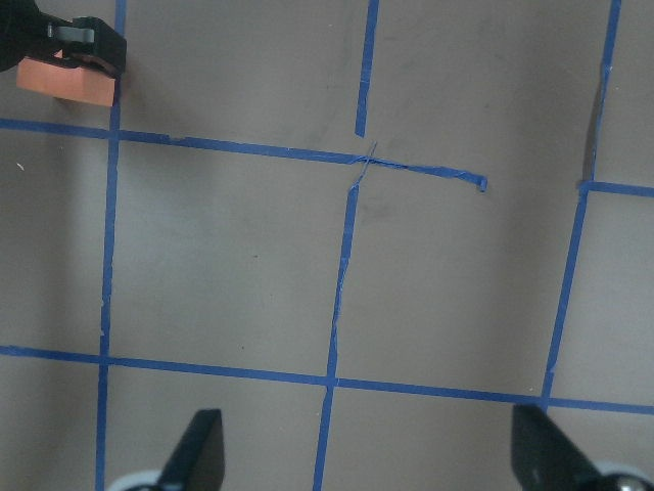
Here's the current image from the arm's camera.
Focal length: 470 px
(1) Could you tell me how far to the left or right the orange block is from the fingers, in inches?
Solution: left: 9.2
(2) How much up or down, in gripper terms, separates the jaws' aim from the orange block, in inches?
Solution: up: 6.7
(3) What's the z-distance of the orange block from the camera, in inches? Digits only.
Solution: 16.0
